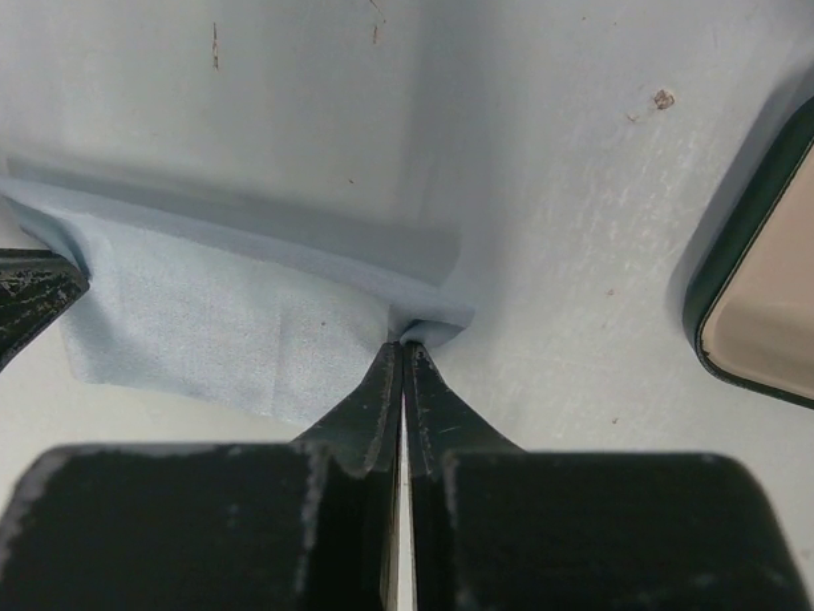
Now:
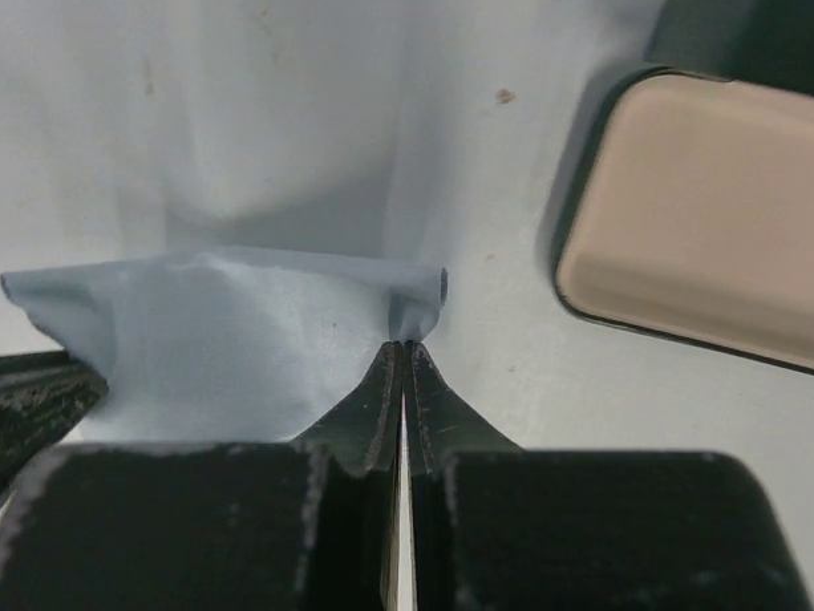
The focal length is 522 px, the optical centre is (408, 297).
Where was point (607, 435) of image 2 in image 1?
hidden
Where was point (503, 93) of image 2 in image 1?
[661, 97]
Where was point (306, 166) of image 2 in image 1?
[399, 168]
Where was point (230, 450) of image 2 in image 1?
on the gripper
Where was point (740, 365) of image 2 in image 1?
out of view
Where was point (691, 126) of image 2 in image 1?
out of view
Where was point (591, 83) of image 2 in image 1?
[780, 90]
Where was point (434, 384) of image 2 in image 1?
on the gripper
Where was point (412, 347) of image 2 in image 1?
on the gripper
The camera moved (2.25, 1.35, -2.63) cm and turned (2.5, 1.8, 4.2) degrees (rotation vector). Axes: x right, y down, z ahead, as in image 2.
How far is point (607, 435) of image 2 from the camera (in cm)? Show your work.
Match in image 1: hidden, so can't triangulate
Depth ~ 18.1 cm
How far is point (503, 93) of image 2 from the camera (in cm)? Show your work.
Match in image 1: (661, 97)
Lens distortion: small
Without the rotation = (661, 97) rotated by (-2.5, -1.8, -4.2) degrees = (623, 109)
Parallax in x = 623 - 503 = 120 px
Pixels from centre = 623 - 408 = 215 px
Depth = (focal length * move right - pixels from centre * move ahead) / parallax = (522 * 2.25 - 215 * (-2.63)) / 120 = (1174.5 - (-565.45)) / 120 = 1739.95 / 120 = 14.5 cm
